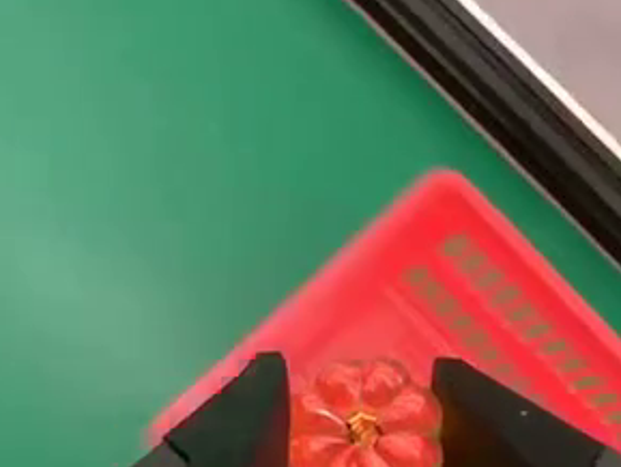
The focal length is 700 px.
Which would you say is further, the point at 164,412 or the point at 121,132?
the point at 121,132

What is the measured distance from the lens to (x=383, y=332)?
23.0 centimetres

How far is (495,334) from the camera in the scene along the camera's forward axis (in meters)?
0.22

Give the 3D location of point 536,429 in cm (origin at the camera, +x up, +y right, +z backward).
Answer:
(-2.2, 2.6, -7.9)

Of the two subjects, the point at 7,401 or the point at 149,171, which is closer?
the point at 7,401

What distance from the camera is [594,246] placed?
264 millimetres

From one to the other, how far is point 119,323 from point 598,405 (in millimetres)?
146

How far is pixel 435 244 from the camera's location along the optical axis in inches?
8.35

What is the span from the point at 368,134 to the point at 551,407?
0.11 m

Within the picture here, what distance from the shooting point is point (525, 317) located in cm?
20.6

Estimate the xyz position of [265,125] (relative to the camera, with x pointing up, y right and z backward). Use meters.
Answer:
(0.038, -0.016, -0.250)

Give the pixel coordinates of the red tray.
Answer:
[546,394]

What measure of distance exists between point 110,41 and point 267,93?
58mm

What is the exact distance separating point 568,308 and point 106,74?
0.551ft

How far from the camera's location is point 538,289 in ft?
0.64

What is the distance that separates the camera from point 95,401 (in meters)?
0.20

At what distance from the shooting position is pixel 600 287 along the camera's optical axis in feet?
0.85

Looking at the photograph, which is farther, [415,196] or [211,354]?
[211,354]
